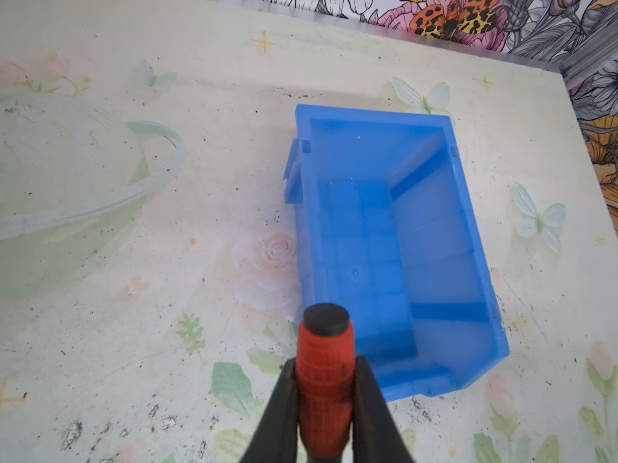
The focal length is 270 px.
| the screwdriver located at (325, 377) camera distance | 7.7cm |
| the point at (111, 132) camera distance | 29.8cm |
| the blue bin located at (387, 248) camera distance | 32.7cm |
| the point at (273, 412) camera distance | 7.1cm |
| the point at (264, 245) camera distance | 30.0cm |
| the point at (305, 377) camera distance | 8.0cm |
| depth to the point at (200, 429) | 25.1cm |
